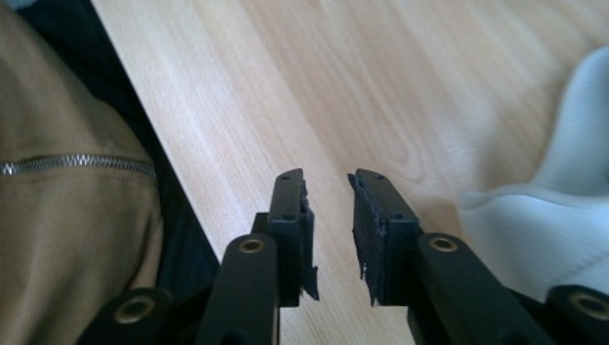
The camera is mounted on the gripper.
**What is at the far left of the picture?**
Tan fabric, perhaps clothing

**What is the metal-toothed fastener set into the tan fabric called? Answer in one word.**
Zipper

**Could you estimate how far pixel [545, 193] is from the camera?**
~10.2 centimetres

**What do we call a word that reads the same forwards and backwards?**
A word that reads the same in both directions is called a palindrome.

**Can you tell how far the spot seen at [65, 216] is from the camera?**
~19.3 centimetres

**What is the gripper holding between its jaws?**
Nothing, it's empty

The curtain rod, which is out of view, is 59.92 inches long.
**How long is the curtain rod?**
59.92 inches

